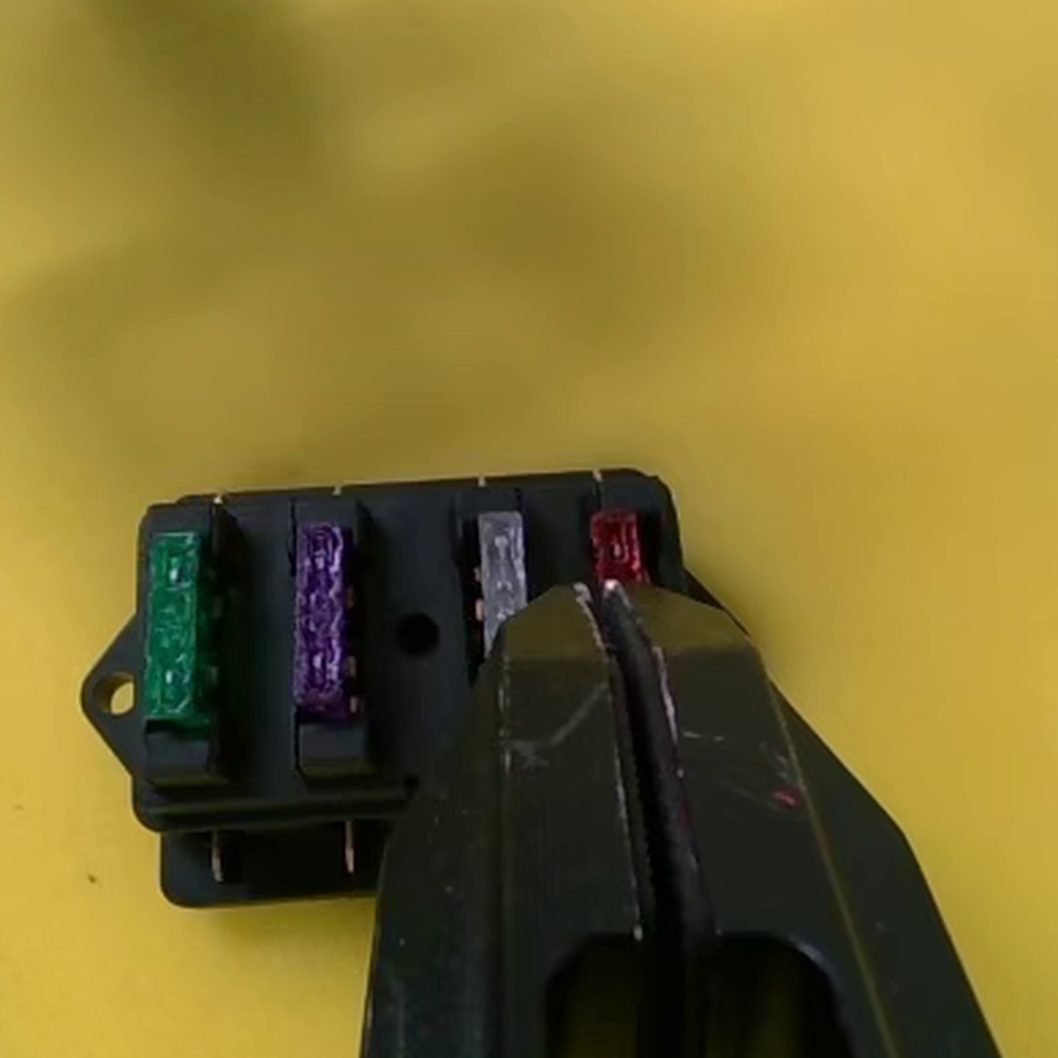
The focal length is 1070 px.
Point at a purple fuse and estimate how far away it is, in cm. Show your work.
Position in the image: (322, 545)
Edges: (323, 523), (323, 719)
Apparent span = 719 - 523 = 196 px
Actual span ≈ 2.2 cm
Distance from the camera = focal length * actual span / apparent span = 1070 * 2.2 / 196 = 12.0 cm
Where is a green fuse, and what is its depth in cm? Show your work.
Position in the image: (175, 648)
Edges: (178, 534), (178, 724)
Apparent span = 724 - 534 = 190 px
Actual span ≈ 2.1 cm
Distance from the camera = focal length * actual span / apparent span = 1070 * 2.1 / 190 = 11.8 cm
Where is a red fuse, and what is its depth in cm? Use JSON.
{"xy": [618, 550], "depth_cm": 12.0}
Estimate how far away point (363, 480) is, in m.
0.140
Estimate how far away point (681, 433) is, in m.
0.137
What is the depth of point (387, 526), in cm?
12.8
